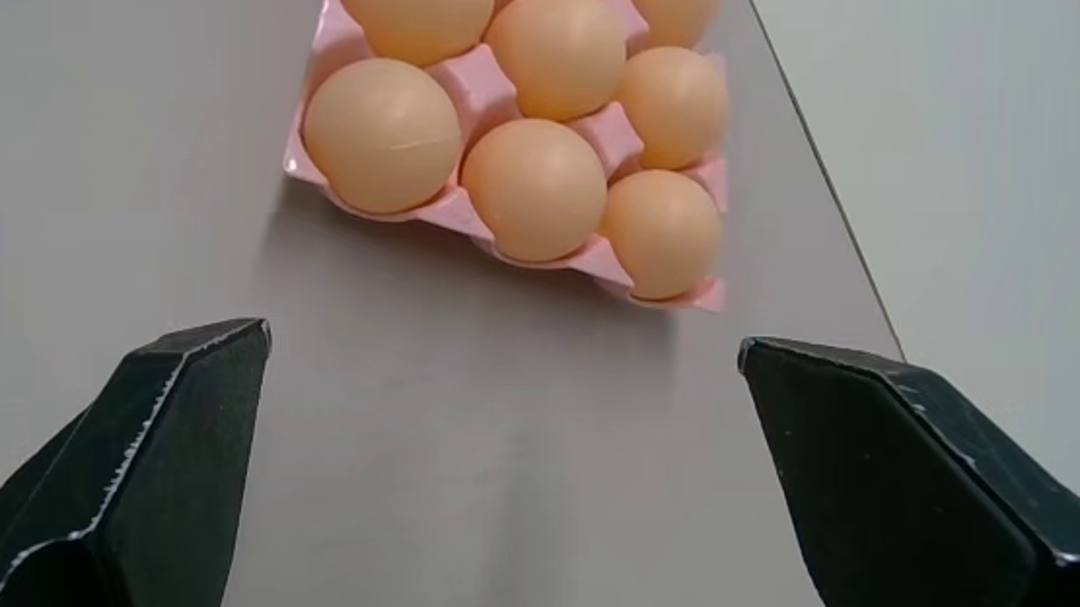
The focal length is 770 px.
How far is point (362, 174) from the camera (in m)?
0.188
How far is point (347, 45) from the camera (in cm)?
20.3
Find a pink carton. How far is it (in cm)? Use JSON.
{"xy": [485, 96], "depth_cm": 21.4}
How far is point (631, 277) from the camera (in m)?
0.218
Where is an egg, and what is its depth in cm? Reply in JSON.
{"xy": [380, 129], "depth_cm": 18.7}
